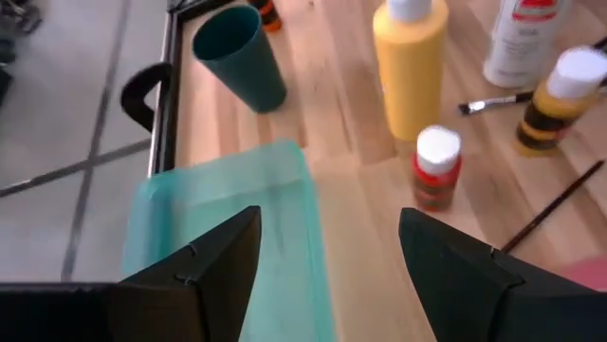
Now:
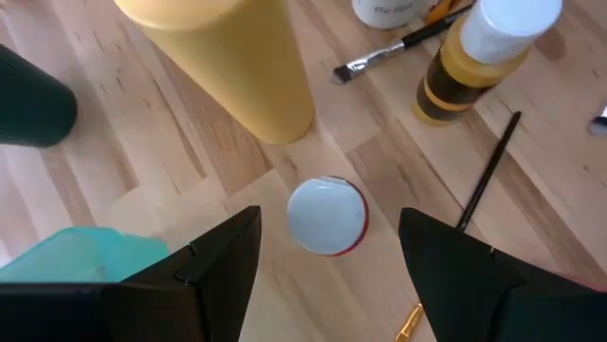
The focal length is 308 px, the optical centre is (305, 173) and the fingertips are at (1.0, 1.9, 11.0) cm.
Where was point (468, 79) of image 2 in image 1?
[550, 111]
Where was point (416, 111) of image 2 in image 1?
[514, 144]
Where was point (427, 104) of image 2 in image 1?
[522, 135]
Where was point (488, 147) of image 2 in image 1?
[569, 179]
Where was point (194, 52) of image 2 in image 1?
[394, 59]
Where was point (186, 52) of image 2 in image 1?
[391, 58]
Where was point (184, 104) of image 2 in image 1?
[351, 108]
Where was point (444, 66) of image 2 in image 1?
[535, 105]
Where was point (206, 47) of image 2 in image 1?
[401, 57]
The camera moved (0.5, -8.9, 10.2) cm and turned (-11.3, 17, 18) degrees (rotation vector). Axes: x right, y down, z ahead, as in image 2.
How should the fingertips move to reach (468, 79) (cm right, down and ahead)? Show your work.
Same point in image 1: (550, 111)
Lens distortion: small
With the camera's turn undone = (550, 111) rotated by (11.3, -17, -18) degrees = (404, 5)
Parallax in y = 5 − 79 = -74 px
Pixels from centre = 5 − 173 = -168 px
Depth = (focal length × move down − pixels from centre × move ahead) ÷ parallax = (308 × (-8.9) − (-168) × 10.2) ÷ (-74) = (-2741.2 − (-1713.6)) ÷ (-74) = -1027.6 ÷ (-74) = 13.9 cm
Right of the camera = (x − centre x) × depth ÷ focal length = (468 − 305) × 13.9 ÷ 308 = 7.4 cm
Down from the camera = (y − centre y) × depth ÷ focal length = (79 − 173) × 13.9 ÷ 308 = -4.2 cm
Offset = (right, down, depth) − fingertips = (7.4, -4.2, 13.9) − (1.0, 1.9, 11.0) = (6.4, -6.1, 2.9) cm
Between the fingers? no
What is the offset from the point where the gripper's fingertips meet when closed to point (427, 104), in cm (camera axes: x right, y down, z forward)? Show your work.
Same point in image 1: (522, 135)
Lens distortion: small
With the camera's turn undone = (522, 135) rotated by (11.3, -17, -18) degrees = (387, 34)
Parallax in y = 34 − 104 = -70 px
Pixels from centre = 34 − 173 = -139 px
Depth = (focal length × move down − pixels from centre × move ahead) ÷ parallax = (308 × (-8.9) − (-139) × 10.2) ÷ (-70) = (-2741.2 − (-1417.8)) ÷ (-70) = -1323.4 ÷ (-70) = 18.9 cm
Right of the camera = (x − centre x) × depth ÷ focal length = (427 − 305) × 18.9 ÷ 308 = 7.5 cm
Down from the camera = (y − centre y) × depth ÷ focal length = (104 − 173) × 18.9 ÷ 308 = -4.2 cm
Offset = (right, down, depth) − fingertips = (7.5, -4.2, 18.9) − (1.0, 1.9, 11.0) = (6.5, -6.1, 7.9) cm
Between the fingers? no
